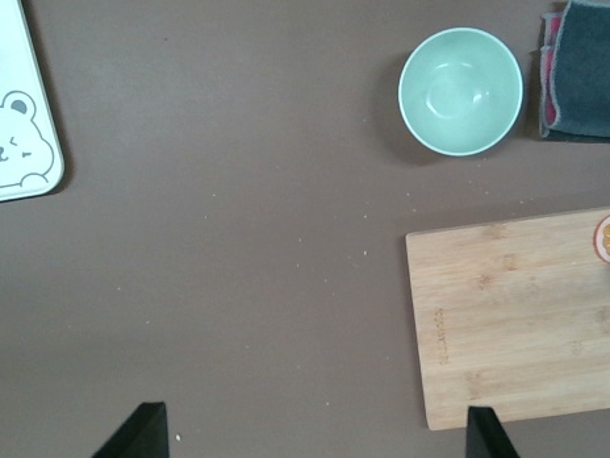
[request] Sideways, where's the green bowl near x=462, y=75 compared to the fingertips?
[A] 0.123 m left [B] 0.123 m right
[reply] [B] 0.123 m right
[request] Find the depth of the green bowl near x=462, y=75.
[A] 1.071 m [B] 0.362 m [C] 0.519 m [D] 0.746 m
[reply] [C] 0.519 m
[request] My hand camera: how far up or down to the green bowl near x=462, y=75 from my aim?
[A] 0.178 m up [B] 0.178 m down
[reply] [A] 0.178 m up
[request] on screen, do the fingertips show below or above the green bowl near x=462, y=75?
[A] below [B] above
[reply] [A] below
